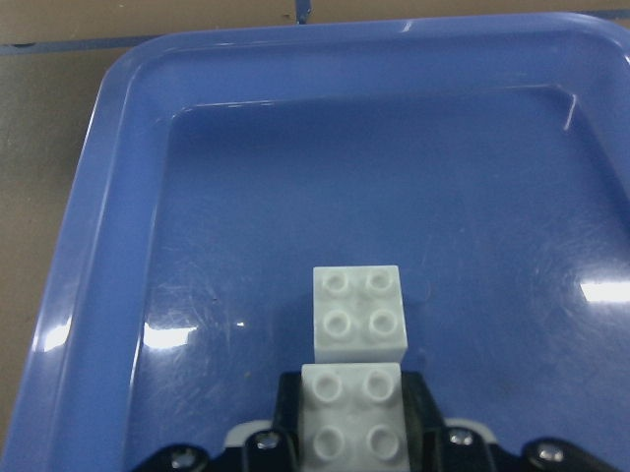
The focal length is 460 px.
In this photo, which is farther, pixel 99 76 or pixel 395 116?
pixel 99 76

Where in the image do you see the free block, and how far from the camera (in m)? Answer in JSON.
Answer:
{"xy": [357, 309], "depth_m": 0.164}

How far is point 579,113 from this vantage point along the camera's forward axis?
0.239m

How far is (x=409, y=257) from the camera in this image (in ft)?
0.647

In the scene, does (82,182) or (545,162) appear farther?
(545,162)

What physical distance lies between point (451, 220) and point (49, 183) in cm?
19.4

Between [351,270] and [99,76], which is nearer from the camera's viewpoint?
[351,270]

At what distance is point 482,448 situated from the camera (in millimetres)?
108

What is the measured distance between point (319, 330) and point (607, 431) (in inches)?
4.20

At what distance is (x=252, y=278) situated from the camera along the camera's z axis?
0.634 feet

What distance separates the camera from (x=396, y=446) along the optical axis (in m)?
0.132

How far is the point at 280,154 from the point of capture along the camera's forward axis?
0.230 m

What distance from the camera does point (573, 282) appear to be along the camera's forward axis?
0.189 meters

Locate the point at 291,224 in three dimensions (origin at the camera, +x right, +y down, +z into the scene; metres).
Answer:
(-0.011, -0.005, 0.207)

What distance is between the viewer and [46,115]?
0.251 meters

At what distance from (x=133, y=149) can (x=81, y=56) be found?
111mm

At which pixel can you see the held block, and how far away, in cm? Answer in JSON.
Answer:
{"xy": [353, 417], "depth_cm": 13.8}

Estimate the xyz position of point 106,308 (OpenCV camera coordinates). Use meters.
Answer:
(-0.080, 0.028, 0.175)

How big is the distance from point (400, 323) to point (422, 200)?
0.073 meters
